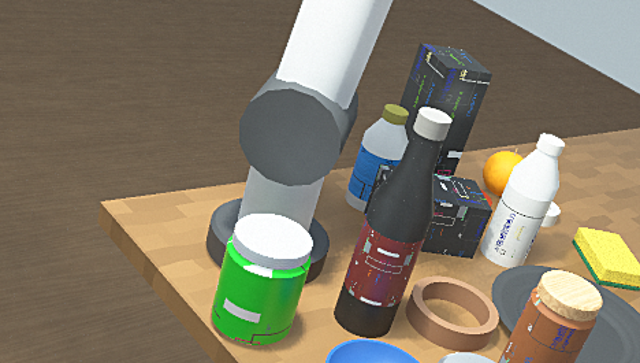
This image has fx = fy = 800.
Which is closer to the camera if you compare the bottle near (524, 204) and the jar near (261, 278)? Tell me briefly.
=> It's the jar.
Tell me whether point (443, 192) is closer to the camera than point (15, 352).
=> yep
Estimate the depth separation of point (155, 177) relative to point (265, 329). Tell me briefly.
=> Roughly 195.1cm.
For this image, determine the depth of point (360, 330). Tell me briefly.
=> 77.7cm from the camera.
